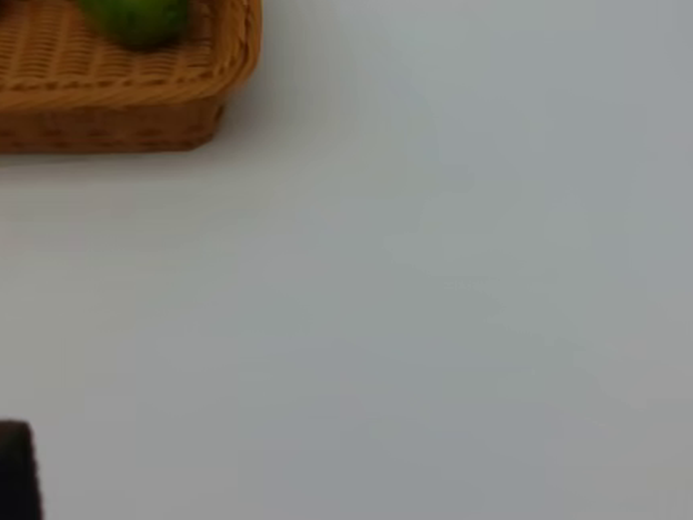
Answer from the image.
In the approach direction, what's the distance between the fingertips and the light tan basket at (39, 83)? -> around 36.9 centimeters
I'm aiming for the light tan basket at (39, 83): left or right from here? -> left
